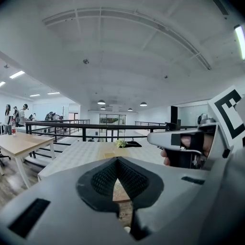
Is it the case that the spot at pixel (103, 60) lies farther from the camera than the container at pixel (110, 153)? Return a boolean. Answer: True
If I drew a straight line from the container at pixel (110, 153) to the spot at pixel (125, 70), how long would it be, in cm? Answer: 377.9cm
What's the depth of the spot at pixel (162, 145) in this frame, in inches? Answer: 4.8in
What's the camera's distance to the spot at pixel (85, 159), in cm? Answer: 56.5cm
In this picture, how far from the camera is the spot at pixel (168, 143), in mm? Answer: 113mm
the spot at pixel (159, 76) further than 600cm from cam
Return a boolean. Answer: False
